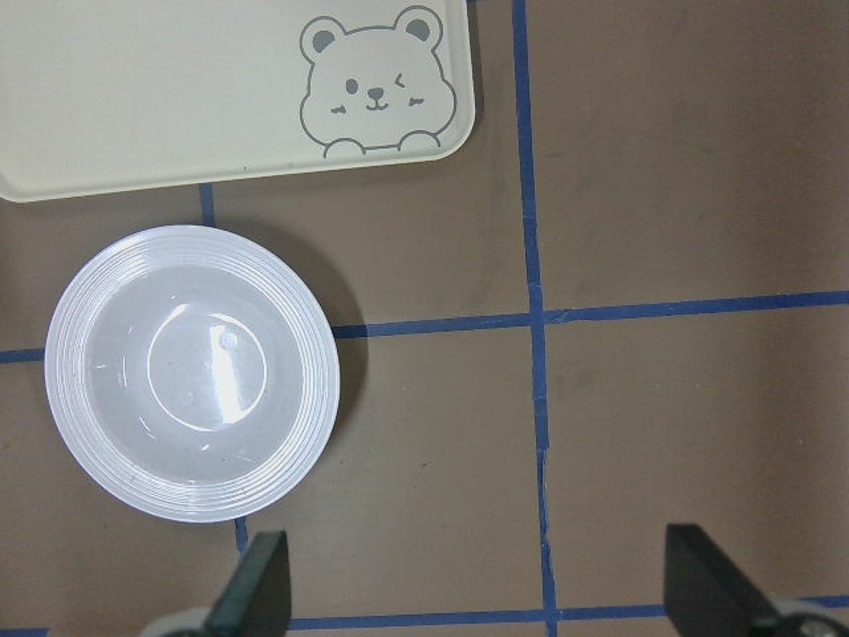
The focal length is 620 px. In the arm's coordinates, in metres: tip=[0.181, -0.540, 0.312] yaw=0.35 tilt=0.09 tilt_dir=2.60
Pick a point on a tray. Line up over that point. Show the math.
Tray: pixel (128, 93)
Where the gripper would land: (466, 375)
Error right in the image ≈ -0.249 m
Error up in the image ≈ 0.219 m
Image right, in the arm's axes = (cos(yaw), sin(yaw)) = (cos(0.35), sin(0.35)) = (0.939, 0.343)
Image up, in the arm's axes = (-sin(yaw), cos(yaw)) = (-0.343, 0.939)
Move = error right × image right + error up × image up = -0.249 × (0.939, 0.343) + 0.219 × (-0.343, 0.939) = (-0.309, 0.120) m
New position = tip + move = (0.181, -0.540) + (-0.309, 0.120) = (-0.128, -0.420) m
Distance to move = √((-0.309)² + 0.120²) = 0.331 m
Lined up before the move (within 0.02 m)? 0.331 ≥ 0.02, so no
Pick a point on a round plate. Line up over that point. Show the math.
Round plate: pixel (193, 364)
Where the gripper would land: (466, 375)
Error right in the image ≈ -0.213 m
Error up in the image ≈ 0.013 m
Image right, in the arm's axes = (cos(yaw), sin(yaw)) = (cos(0.35), sin(0.35)) = (0.939, 0.343)
Image up, in the arm's axes = (-sin(yaw), cos(yaw)) = (-0.343, 0.939)
Move = error right × image right + error up × image up = -0.213 × (0.939, 0.343) + 0.013 × (-0.343, 0.939) = (-0.204, -0.061) m
New position = tip + move = (0.181, -0.540) + (-0.204, -0.061) = (-0.023, -0.601) m
Distance to move = √((-0.204)² + (-0.061)²) = 0.213 m
Lined up before the move (within 0.02 m)? 0.213 ≥ 0.02, so no
